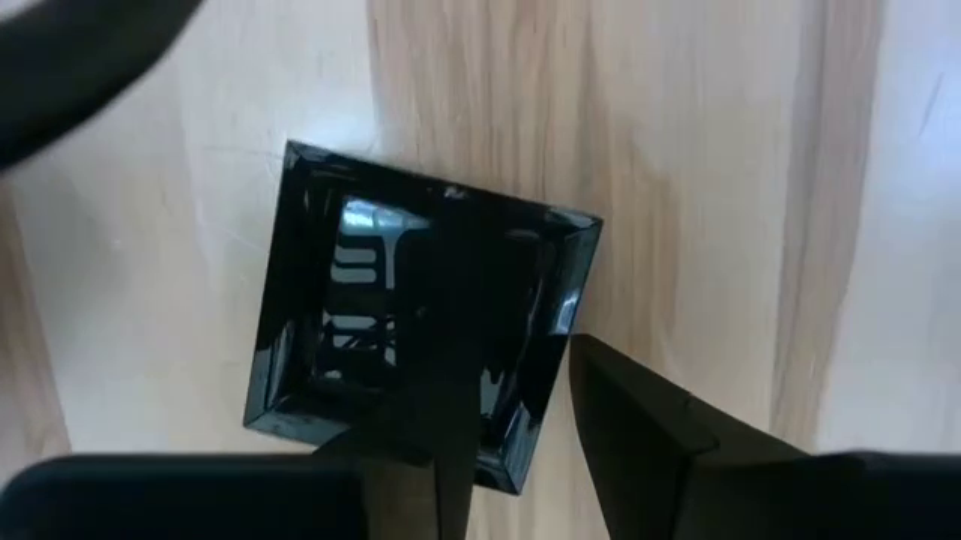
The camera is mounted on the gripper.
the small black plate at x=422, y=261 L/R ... left
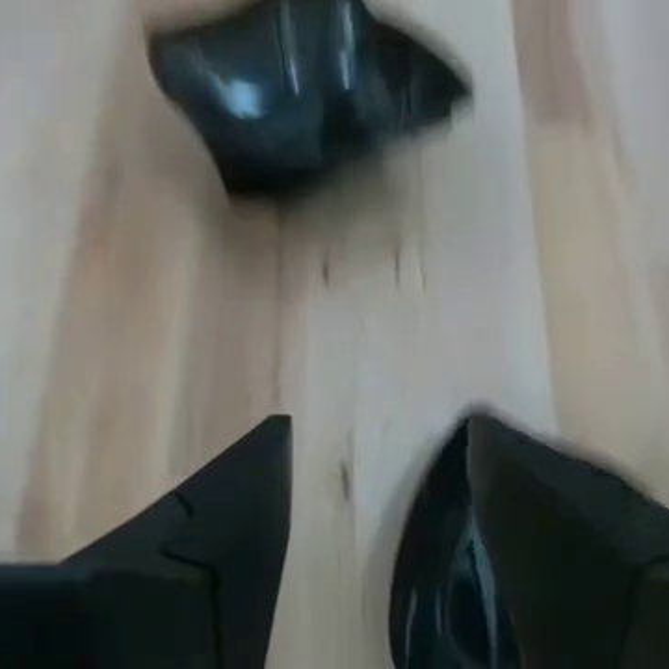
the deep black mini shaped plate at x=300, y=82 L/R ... left
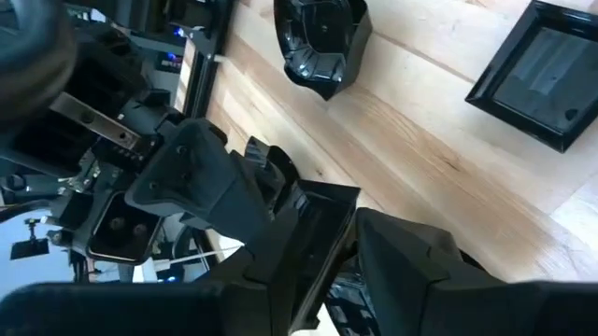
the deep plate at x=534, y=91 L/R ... right
